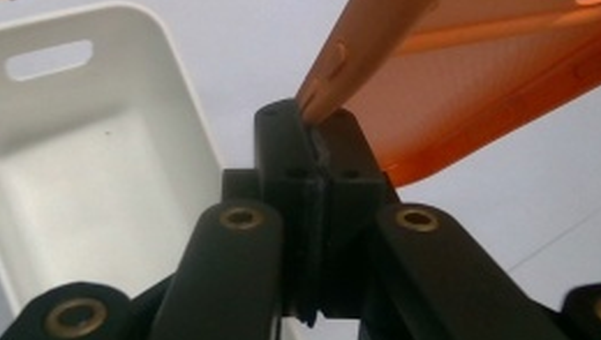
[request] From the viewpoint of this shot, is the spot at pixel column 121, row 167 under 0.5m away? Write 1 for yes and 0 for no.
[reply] 1
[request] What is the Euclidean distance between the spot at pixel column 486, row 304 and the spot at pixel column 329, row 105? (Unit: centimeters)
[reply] 6.0cm.
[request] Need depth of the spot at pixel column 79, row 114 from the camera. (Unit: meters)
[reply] 0.277m.
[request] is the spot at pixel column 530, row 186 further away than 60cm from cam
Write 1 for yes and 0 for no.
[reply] 0
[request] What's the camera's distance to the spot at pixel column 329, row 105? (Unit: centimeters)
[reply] 11.2cm.
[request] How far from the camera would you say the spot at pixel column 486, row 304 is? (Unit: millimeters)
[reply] 63mm.
